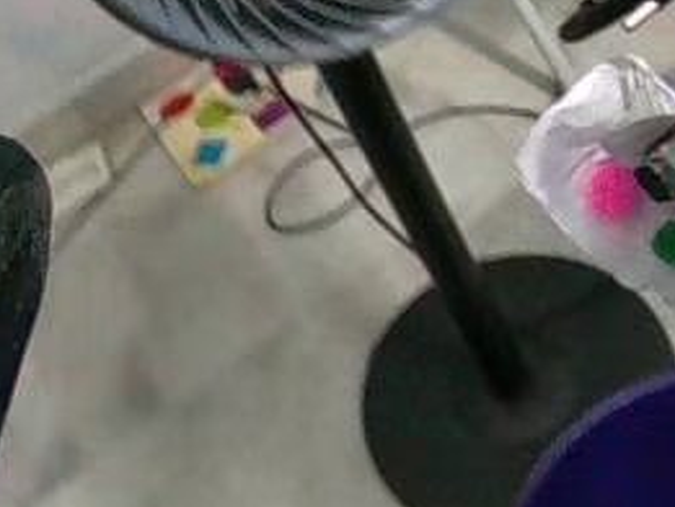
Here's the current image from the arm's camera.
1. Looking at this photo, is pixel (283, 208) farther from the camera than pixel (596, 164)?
Yes.
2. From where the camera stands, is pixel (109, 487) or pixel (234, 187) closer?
Pixel (109, 487).
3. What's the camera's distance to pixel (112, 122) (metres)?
1.38 m.
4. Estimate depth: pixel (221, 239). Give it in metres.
1.21 m.
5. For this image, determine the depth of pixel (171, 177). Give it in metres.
1.29 m.
